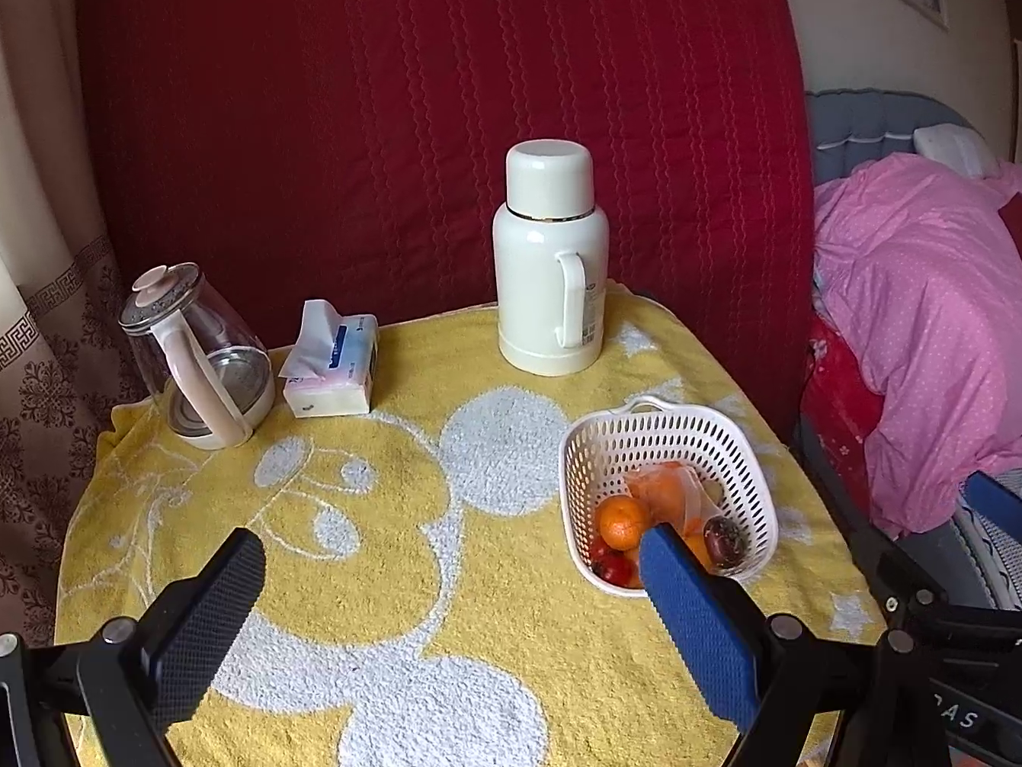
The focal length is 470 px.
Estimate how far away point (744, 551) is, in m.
0.29
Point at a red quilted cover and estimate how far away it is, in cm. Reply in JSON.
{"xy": [313, 84], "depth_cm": 75.8}
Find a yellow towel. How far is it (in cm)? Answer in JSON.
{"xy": [427, 689], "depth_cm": 29.8}
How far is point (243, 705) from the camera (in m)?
0.29
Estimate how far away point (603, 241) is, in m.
0.44
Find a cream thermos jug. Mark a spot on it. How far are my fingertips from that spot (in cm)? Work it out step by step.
Where the fingertips would meet: pixel (450, 518), depth ≈ 13.1 cm
Cream thermos jug: pixel (551, 229), depth ≈ 41.5 cm
Forward = object depth − fingertip depth = 41.5 − 13.1 = 28.4 cm
Right of the fingertips ≈ 9.4 cm
Down from the fingertips ≈ -19.2 cm
Distance = √(forward² + right² + down²) = √(28.4² + 9.4² + (-19.2)²) = 35.5 cm
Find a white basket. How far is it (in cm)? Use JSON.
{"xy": [606, 445], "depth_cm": 39.3}
